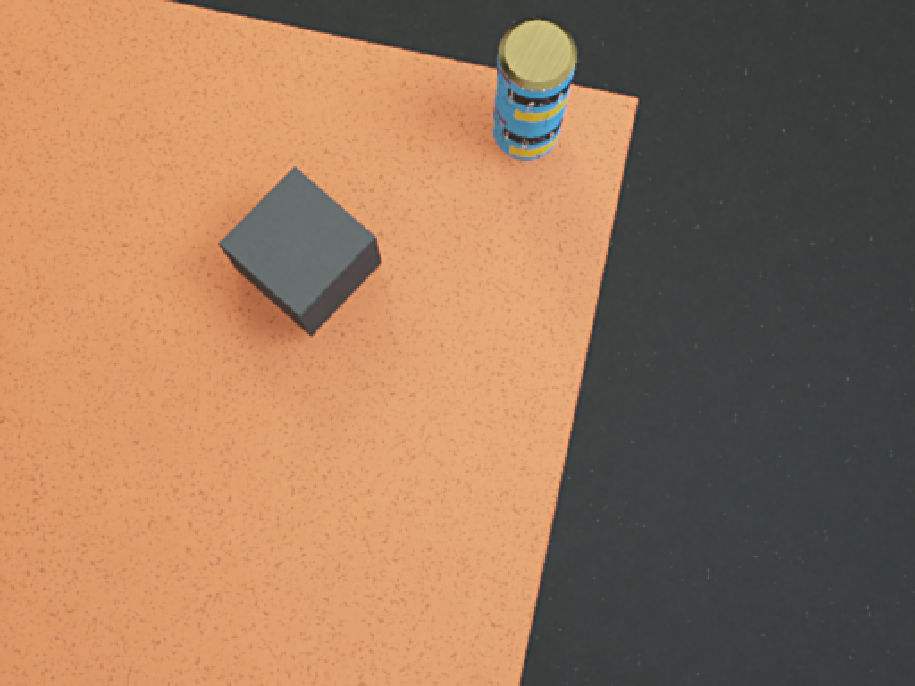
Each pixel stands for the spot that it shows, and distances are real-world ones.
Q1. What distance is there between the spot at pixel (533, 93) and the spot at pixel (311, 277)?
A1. roughly 19.9 cm

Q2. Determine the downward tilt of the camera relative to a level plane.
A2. roughly 78 degrees

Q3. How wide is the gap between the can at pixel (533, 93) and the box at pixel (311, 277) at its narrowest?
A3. roughly 12.9 cm

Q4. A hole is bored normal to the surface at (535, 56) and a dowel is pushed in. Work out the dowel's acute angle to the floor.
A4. roughly 90 degrees

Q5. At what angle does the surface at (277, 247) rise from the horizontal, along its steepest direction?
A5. roughly 0 degrees

